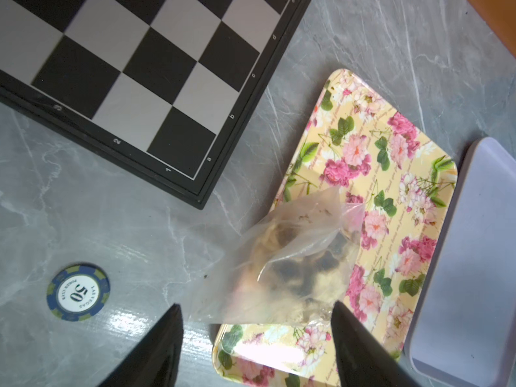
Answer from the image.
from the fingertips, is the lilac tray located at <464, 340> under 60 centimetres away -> yes
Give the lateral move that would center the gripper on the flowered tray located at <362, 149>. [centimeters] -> right by 11.5
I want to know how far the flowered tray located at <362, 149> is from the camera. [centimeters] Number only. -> 24.4
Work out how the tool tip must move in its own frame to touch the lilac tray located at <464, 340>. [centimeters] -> right by 28.7, down by 22.3 and forward by 12.1
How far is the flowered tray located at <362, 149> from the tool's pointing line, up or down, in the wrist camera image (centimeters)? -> up by 1.7
